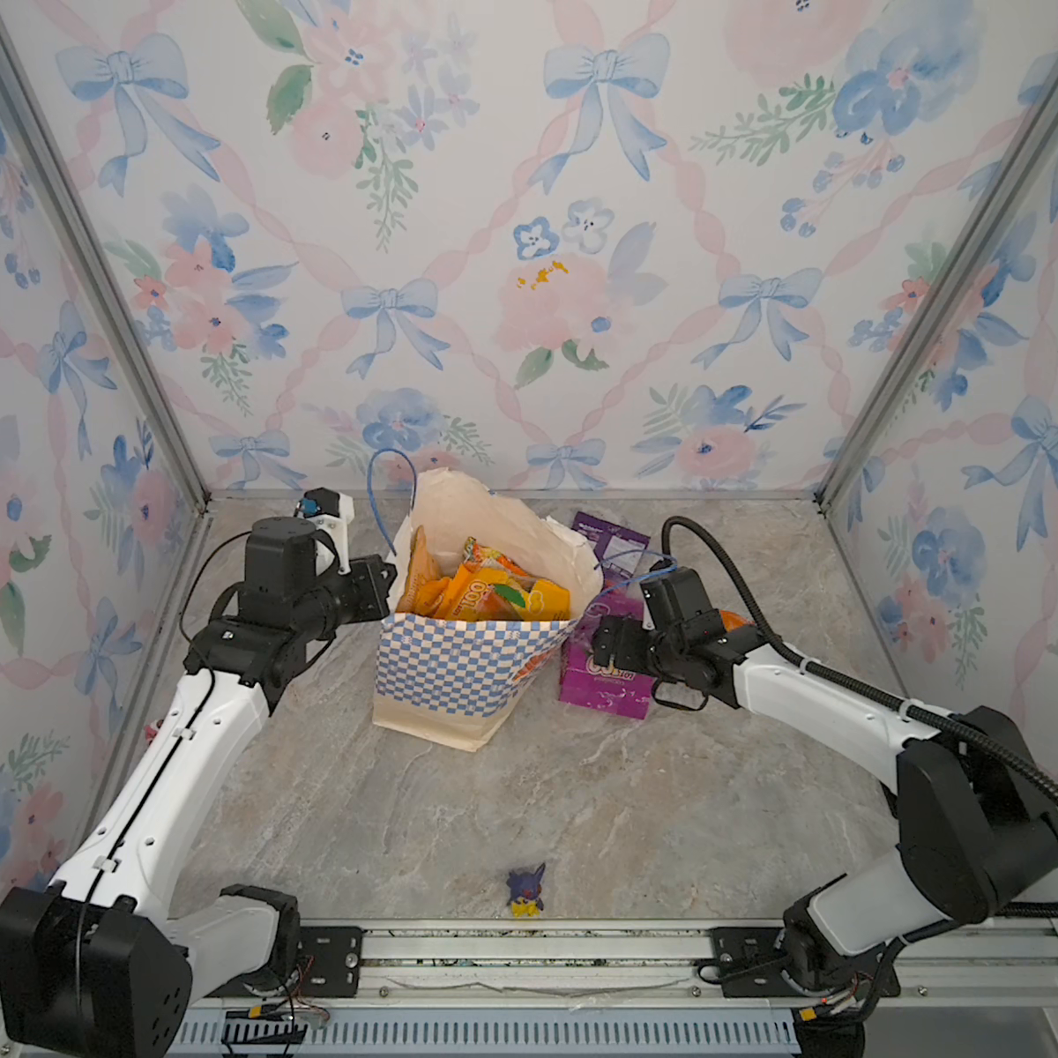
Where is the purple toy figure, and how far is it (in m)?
(525, 889), 0.758 m
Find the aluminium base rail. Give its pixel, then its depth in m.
(429, 987), 0.741 m
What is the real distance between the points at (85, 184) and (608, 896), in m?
1.116
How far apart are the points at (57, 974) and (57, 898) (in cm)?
4.1
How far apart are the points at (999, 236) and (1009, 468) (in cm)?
30.6
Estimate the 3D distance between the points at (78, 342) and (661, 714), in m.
0.977
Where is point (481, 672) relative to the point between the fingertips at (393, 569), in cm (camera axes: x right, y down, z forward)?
10.6, 12.4, 0.2
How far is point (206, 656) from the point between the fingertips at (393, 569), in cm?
28.8
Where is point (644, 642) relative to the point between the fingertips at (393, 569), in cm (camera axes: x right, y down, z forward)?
30.7, 9.1, 2.4
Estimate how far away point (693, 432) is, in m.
1.170
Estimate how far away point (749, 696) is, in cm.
62.8
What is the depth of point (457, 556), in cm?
102.0
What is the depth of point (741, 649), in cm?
64.7
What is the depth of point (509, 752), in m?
0.920
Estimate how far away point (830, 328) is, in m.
1.014
